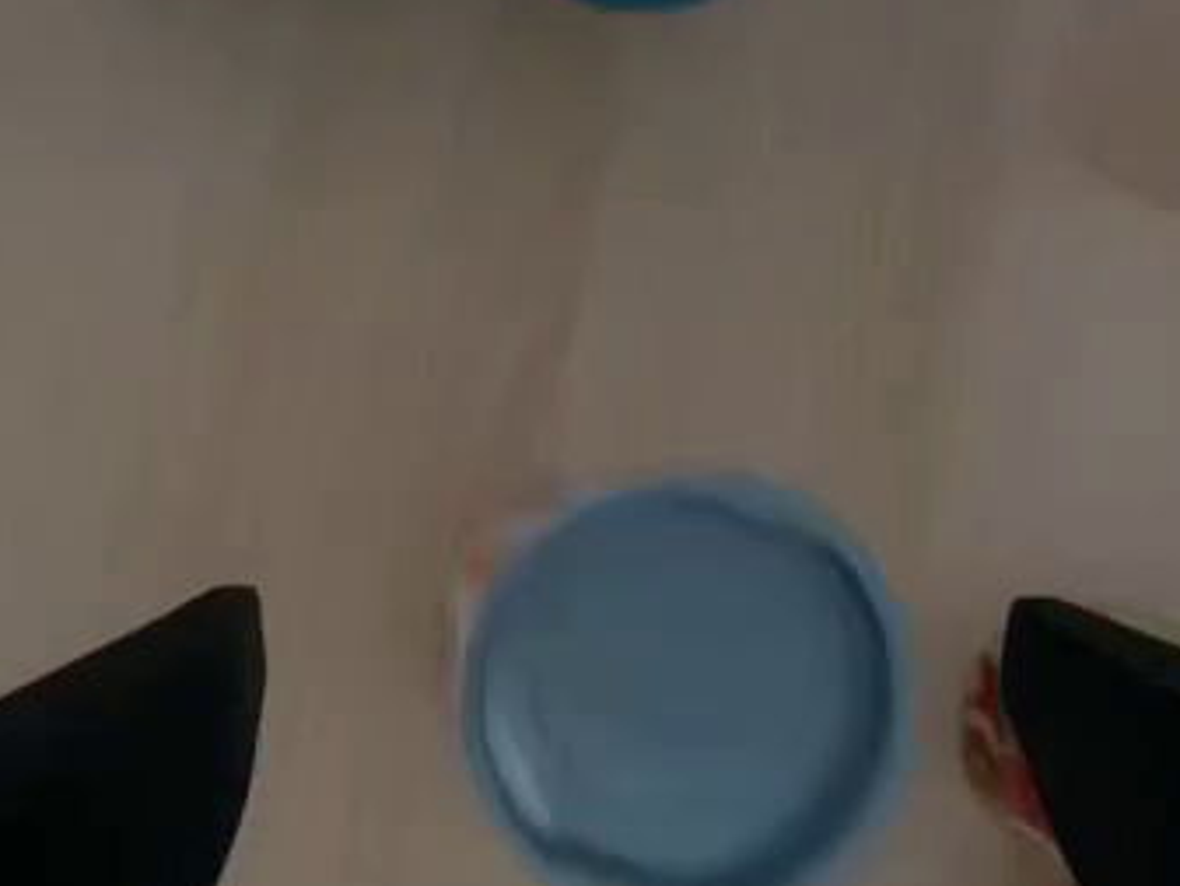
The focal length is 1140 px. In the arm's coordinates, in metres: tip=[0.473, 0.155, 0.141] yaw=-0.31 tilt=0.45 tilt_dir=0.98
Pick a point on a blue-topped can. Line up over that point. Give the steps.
Blue-topped can: at (688, 698)
Going straight down, the gripper lands at: (586, 625)
Gap right in the picture ~ 0.015 m
Gap up in the picture ~ -0.010 m
Picture right, in the arm's axes = (cos(yaw), sin(yaw)) = (cos(-0.31), sin(-0.31)) = (0.952, -0.305)
Picture up, in the arm's axes = (-sin(yaw), cos(yaw)) = (0.305, 0.952)
Move = gap right * picture right + gap up * picture up = 0.015 * (0.952, -0.305) + (-0.010) * (0.305, 0.952) = (0.011, -0.014) m
Goal = tip + move = (0.473, 0.155) + (0.011, -0.014) = (0.484, 0.141) m
Length of the move = sqrt(0.011**2 + (-0.014)**2) = 0.018 m
Lined up before the move (within 0.02 m)? 0.018 < 0.02, so yes
